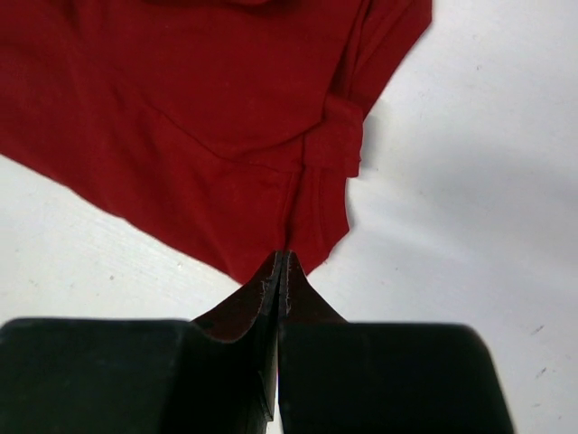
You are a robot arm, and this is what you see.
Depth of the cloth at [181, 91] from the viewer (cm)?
23.5cm.
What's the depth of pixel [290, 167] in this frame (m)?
0.239m.
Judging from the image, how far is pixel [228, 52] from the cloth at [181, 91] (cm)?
4.0cm.
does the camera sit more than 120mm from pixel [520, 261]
Yes.
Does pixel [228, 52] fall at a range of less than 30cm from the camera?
Yes.
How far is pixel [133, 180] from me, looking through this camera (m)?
0.258m.
